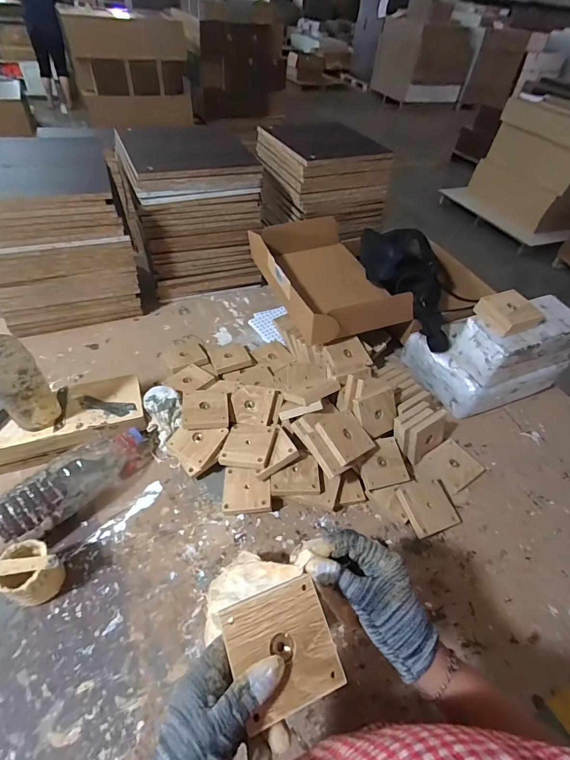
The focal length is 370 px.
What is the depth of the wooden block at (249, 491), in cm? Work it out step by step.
Edge pixels: (222, 490), (270, 491)
Actual size: about 8.3 cm
Size in pixels = sqrt((270 - 222)^2 + (491 - 490)^2) = 48 px
Distance = focal length * actual size / size in pixels = 370 * 8.3 / 48 = 64.0 cm
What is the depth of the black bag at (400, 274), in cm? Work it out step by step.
Edge pixels: (360, 241), (449, 343)
Actual size: about 31.7 cm
Size in pixels = sqrt((449 - 360)^2 + (343 - 241)^2) = 135 px
Distance = focal length * actual size / size in pixels = 370 * 31.7 / 135 = 86.9 cm
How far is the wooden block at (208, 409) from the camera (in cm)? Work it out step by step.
Edge pixels: (181, 410), (229, 410)
Actual size: about 8.8 cm
Size in pixels = 229 - 181 = 48 px
Distance = focal length * actual size / size in pixels = 370 * 8.8 / 48 = 67.8 cm
